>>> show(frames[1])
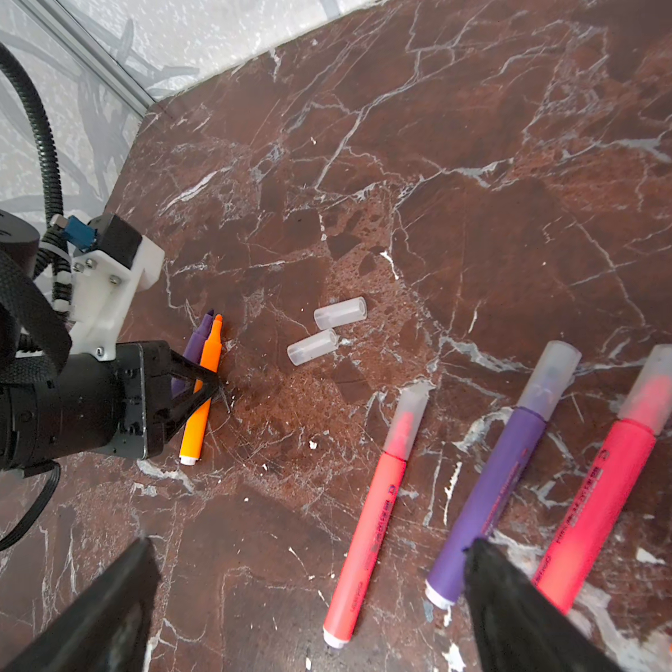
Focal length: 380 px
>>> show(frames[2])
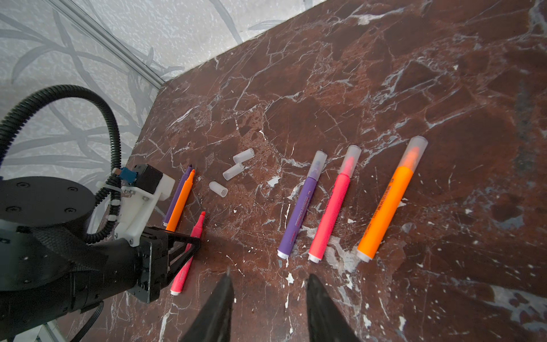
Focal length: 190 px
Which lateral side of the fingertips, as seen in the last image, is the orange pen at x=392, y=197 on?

Right.

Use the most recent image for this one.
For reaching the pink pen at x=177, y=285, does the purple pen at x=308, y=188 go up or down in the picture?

Down.

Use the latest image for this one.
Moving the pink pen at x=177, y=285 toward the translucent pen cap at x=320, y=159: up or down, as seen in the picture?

Up.

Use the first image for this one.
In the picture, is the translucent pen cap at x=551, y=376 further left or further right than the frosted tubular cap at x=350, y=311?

Right.

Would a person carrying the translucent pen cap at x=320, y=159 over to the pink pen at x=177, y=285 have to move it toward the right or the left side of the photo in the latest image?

Left.

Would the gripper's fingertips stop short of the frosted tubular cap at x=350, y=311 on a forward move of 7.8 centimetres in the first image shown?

Yes.

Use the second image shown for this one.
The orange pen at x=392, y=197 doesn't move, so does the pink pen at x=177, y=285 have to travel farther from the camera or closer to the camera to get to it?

Closer.

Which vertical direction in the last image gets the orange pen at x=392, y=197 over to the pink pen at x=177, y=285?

Down.

